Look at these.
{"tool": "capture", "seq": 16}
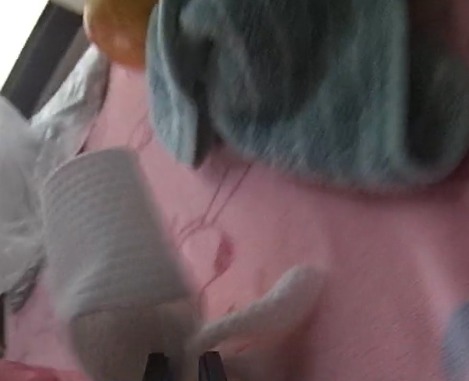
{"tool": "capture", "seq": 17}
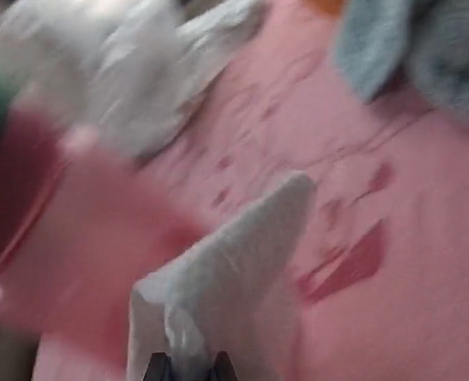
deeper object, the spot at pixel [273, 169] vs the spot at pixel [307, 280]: the spot at pixel [273, 169]
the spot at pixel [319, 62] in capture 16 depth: 7 inches
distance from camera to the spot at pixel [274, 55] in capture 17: 13 inches
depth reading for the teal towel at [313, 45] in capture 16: 7 inches
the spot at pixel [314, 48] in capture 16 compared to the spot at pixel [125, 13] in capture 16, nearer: the spot at pixel [314, 48] in capture 16
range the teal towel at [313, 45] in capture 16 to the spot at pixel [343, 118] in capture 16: 1 inch
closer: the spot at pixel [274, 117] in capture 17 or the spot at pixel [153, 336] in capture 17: the spot at pixel [153, 336] in capture 17
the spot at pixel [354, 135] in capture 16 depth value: 6 inches
